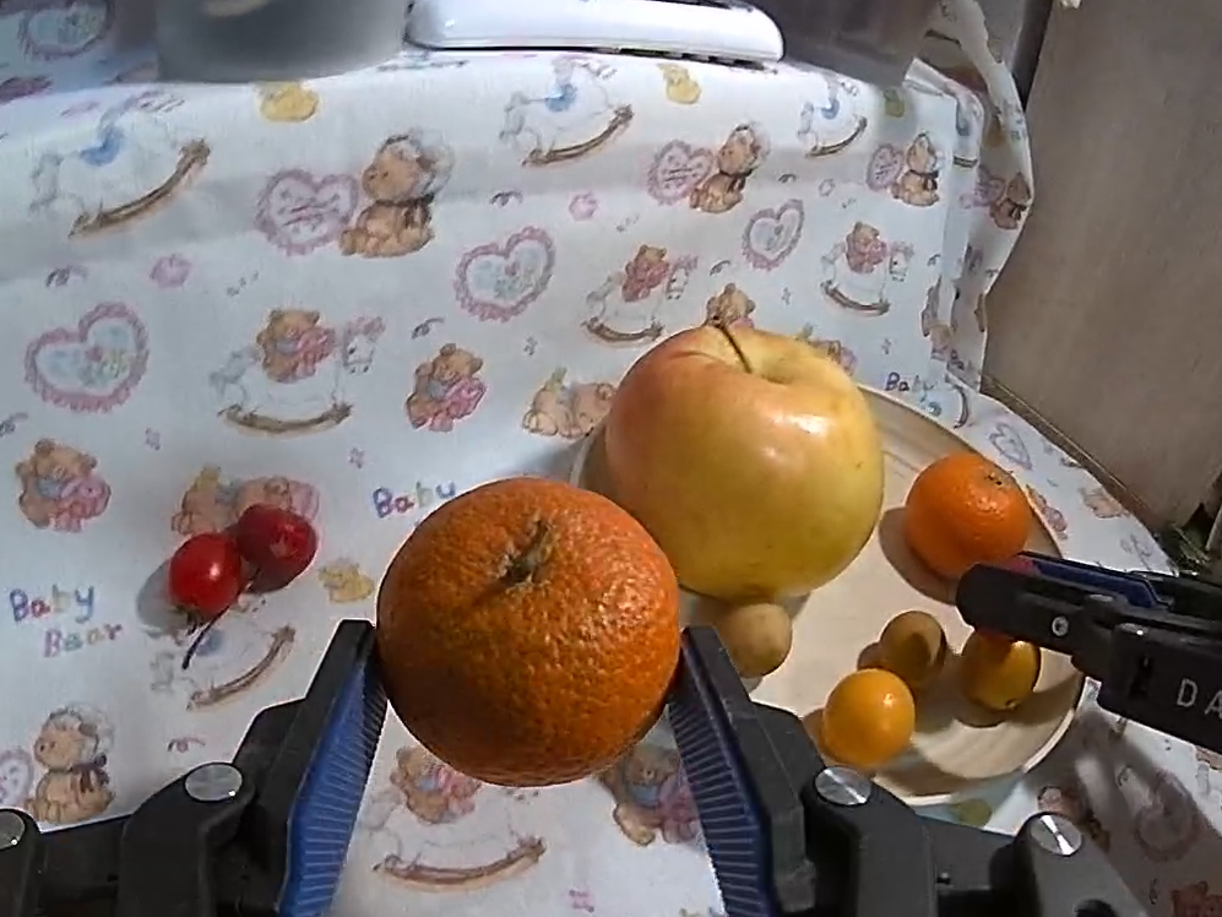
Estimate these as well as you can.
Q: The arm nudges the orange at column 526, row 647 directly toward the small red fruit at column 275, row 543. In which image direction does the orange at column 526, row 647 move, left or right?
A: left
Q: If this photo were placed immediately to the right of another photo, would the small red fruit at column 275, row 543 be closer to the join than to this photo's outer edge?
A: yes
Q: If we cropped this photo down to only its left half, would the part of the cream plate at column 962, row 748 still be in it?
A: no
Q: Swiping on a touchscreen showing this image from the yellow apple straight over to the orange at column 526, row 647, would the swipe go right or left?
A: left
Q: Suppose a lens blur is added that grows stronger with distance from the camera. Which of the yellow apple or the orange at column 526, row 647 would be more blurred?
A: the yellow apple
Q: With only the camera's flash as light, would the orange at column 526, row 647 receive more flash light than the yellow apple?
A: yes
